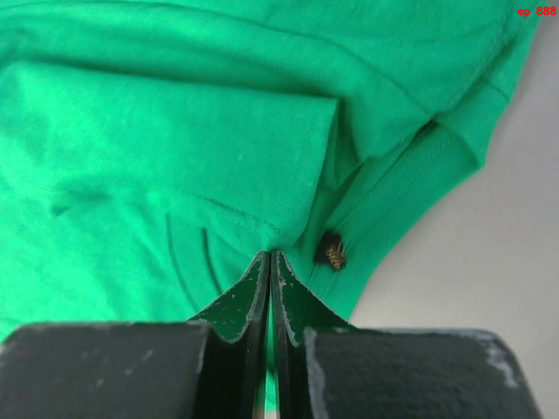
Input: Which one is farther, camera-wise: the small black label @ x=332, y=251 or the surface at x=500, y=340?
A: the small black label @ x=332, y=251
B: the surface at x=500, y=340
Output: A
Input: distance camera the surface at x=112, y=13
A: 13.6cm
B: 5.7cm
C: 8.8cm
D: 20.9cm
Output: A
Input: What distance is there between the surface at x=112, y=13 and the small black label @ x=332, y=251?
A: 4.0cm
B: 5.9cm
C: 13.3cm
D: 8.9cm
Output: C
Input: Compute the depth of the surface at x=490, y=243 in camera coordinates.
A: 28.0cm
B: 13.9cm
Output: B
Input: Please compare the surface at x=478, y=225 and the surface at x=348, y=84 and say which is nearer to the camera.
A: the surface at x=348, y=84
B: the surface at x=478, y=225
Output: A
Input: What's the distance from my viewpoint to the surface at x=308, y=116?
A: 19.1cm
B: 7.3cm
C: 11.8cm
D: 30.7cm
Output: C
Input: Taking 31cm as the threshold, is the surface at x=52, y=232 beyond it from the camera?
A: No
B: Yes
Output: A
